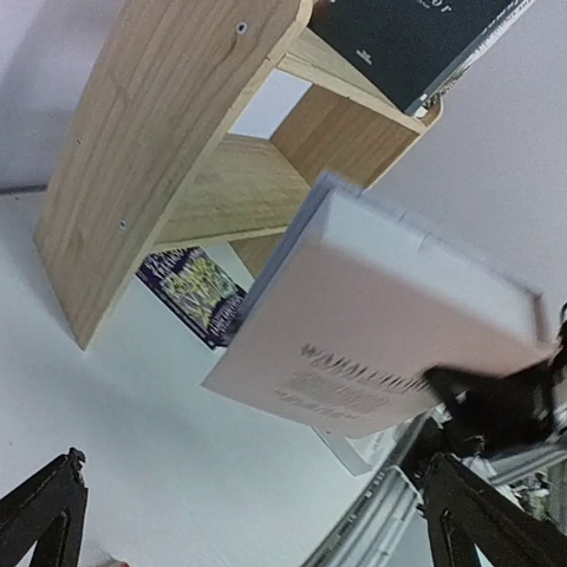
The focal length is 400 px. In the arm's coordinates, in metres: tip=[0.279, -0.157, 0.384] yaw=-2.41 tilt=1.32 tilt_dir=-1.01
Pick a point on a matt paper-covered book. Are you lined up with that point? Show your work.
Matt paper-covered book: pixel (362, 301)
Where the gripper would land if lowered straight down: (52, 556)
Offset right in the picture ~ 0.079 m
Offset up in the picture ~ 0.120 m
Picture right, in the arm's axes = (cos(yaw), sin(yaw)) = (cos(-2.41), sin(-2.41)) = (-0.744, -0.668)
Picture up, in the arm's axes = (-sin(yaw), cos(yaw)) = (0.668, -0.744)
Move = offset right * picture right + offset up * picture up = 0.079 * (-0.744, -0.668) + 0.120 * (0.668, -0.744) = (0.021, -0.142) m
Goal = tip + move = (0.279, -0.157) + (0.021, -0.142) = (0.300, -0.299) m
Distance to move = sqrt(0.021**2 + (-0.142)**2) = 0.144 m
Lined up (within 0.02 m)? 0.144 >= 0.02, so no
